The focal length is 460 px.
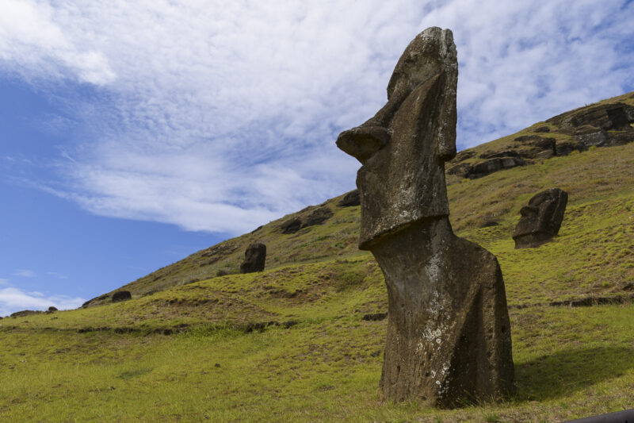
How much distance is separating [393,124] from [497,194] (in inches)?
1901

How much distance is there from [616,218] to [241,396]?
2582cm

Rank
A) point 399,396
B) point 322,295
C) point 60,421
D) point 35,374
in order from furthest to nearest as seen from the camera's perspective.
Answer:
point 322,295
point 35,374
point 60,421
point 399,396

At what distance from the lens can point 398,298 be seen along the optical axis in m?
9.18

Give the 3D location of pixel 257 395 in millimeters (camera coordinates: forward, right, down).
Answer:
(12133, -1567, 4814)

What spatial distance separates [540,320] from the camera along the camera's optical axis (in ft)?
46.6

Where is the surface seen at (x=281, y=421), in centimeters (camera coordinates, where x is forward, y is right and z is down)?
(849, -65, 385)

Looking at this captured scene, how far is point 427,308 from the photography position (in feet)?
27.9

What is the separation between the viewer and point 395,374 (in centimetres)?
888

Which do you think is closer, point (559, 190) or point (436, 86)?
point (436, 86)

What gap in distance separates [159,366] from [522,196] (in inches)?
1700

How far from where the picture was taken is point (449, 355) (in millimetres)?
7895

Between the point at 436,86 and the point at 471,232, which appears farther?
the point at 471,232

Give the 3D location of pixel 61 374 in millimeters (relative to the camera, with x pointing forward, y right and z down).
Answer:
(17141, -9455, 6010)

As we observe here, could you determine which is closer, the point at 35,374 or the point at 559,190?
the point at 35,374

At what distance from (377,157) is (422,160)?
104cm

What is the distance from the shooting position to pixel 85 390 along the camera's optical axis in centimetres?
1430

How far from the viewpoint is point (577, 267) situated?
2052 cm

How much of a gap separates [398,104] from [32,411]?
11994 mm

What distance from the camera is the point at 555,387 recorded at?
26.9ft

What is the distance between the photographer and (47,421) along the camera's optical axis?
35.8 feet

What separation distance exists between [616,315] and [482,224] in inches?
1166

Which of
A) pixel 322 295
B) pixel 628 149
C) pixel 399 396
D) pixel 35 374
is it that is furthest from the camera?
pixel 628 149
